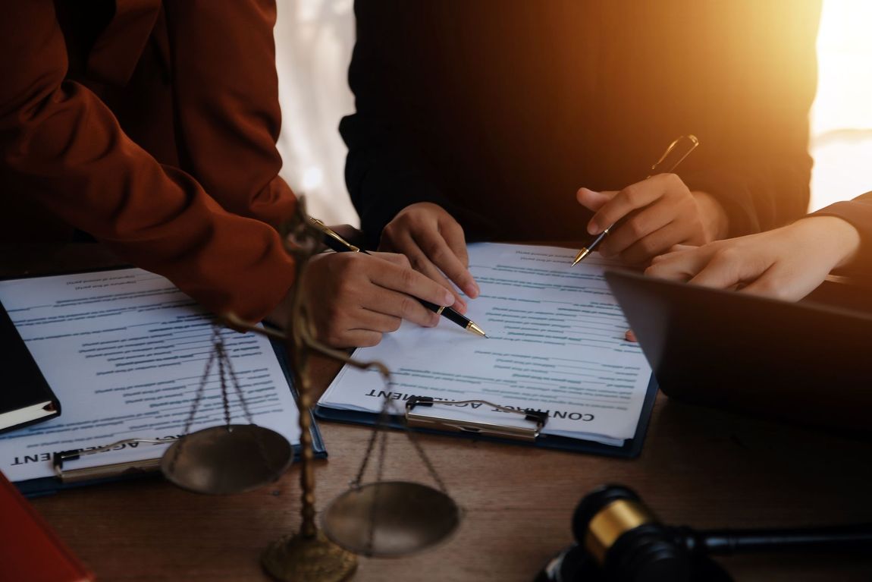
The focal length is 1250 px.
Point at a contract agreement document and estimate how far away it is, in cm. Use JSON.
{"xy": [516, 350], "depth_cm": 92.2}
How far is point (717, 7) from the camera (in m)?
1.291
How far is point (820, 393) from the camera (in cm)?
77.3
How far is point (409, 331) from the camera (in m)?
0.967
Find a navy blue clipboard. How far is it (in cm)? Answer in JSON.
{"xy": [540, 442], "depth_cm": 80.9}
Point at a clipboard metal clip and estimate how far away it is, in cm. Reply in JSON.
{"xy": [475, 424], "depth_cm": 81.8}
